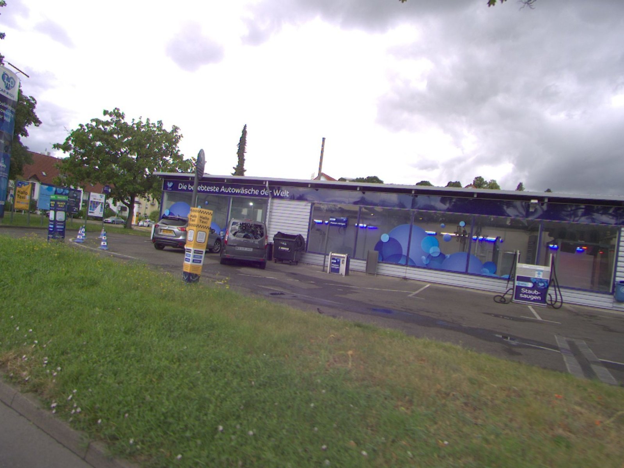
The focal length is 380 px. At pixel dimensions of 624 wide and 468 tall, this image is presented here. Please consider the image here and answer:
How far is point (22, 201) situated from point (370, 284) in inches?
784

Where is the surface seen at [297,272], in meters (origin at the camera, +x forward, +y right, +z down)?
(15.97, -0.62, 1.52)

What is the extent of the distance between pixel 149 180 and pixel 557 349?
3701 centimetres

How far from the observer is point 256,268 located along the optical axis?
15086mm

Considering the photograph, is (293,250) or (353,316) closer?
(353,316)

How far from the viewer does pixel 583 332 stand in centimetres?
974

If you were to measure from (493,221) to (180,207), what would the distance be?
57.6ft

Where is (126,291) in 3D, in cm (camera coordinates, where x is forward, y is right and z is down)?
(580, -284, 84)

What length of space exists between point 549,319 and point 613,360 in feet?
15.5

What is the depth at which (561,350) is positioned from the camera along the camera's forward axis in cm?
710

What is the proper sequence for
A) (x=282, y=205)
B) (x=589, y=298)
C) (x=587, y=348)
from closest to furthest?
(x=587, y=348) < (x=589, y=298) < (x=282, y=205)

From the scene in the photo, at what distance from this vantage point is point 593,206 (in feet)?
48.9

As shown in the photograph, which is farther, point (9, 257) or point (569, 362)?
point (9, 257)

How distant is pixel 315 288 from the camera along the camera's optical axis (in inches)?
449

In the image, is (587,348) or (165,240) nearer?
(587,348)

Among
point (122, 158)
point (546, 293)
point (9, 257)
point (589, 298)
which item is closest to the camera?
point (9, 257)

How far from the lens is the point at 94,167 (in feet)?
103

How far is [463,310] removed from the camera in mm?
10906

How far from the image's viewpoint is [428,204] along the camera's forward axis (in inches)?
679

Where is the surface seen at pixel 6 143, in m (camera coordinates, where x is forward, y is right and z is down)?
(19.37, -15.64, -4.44)

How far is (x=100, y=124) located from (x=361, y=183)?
77.8 ft

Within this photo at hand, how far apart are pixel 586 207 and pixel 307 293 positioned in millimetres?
11860

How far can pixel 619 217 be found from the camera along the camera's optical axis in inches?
574
